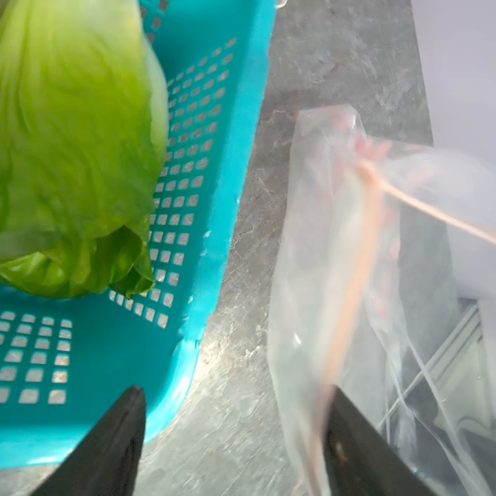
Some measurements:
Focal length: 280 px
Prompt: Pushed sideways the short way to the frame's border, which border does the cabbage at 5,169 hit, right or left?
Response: Left

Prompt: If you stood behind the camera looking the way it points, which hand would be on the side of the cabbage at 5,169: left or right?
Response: Left

